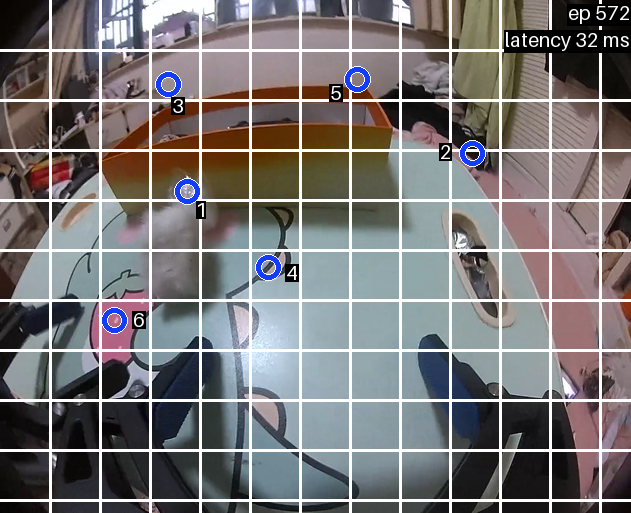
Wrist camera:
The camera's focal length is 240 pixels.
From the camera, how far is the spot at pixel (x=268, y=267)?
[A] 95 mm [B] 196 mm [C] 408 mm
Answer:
[B] 196 mm
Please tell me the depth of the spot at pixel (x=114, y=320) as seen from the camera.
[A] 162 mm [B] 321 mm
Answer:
[A] 162 mm
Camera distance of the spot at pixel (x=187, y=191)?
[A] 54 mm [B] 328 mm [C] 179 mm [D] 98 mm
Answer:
[C] 179 mm
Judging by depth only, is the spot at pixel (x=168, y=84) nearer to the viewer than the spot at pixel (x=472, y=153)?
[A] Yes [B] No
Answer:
[B] No
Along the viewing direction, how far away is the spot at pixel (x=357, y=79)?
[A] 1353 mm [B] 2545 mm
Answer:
[A] 1353 mm
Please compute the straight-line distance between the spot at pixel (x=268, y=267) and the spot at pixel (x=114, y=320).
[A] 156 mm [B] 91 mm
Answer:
[A] 156 mm
